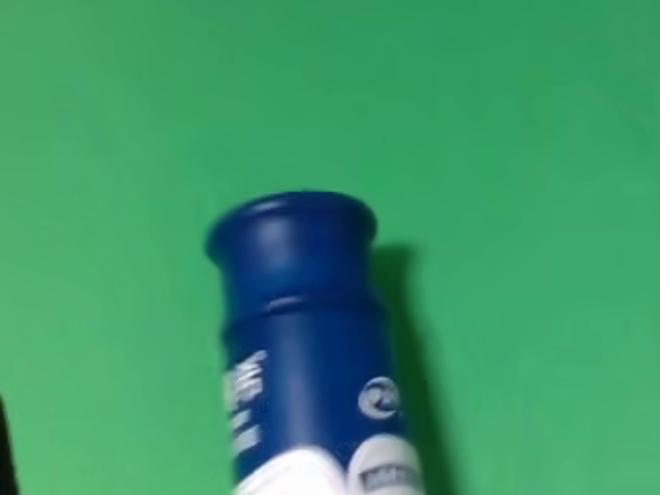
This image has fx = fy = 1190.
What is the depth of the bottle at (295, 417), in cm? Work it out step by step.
Actual span ≈ 4.6 cm
Endpoints: (228, 423), (399, 408)
Apparent span = √((399 - 228)² + (423 - 408)²) = 172 px
Distance from the camera = focal length · actual span / apparent span = 1190 · 4.6 / 172 = 31.8 cm
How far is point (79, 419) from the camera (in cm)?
35.5
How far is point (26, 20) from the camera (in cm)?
46.3
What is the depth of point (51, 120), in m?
0.43
